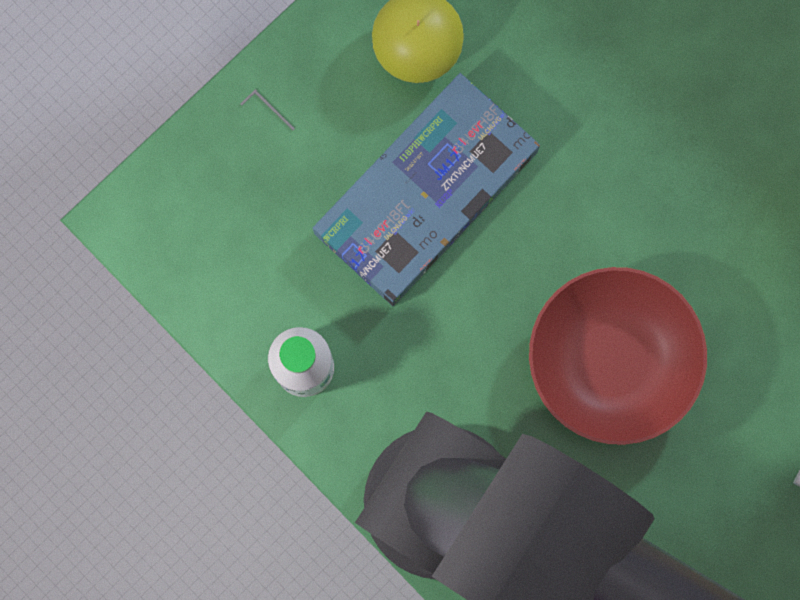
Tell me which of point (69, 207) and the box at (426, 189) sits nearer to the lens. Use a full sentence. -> From the camera's viewpoint, the closer of point (69, 207) and the box at (426, 189) is the box at (426, 189).
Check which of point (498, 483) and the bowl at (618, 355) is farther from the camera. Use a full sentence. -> Between point (498, 483) and the bowl at (618, 355), the object deeper in the scene is the bowl at (618, 355).
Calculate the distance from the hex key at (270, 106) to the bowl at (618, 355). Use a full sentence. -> Between the hex key at (270, 106) and the bowl at (618, 355), the distance is 0.39 meters.
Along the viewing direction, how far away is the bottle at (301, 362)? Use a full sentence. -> Looking through the camera, the bottle at (301, 362) is about 1.47 meters away.
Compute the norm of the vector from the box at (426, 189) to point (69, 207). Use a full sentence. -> Measured point to point, the box at (426, 189) and point (69, 207) are 0.95 meters apart.
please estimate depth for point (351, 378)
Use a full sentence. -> In this image, the depth of point (351, 378) is roughly 1.58 meters.
